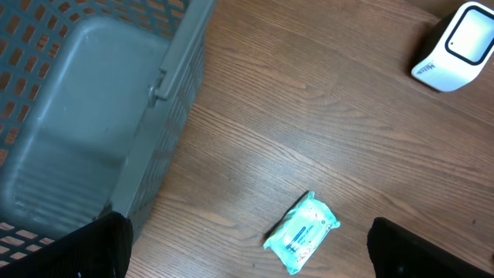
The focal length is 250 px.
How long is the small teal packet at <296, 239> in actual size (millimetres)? 117 mm
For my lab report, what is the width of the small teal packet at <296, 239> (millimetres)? 72 mm
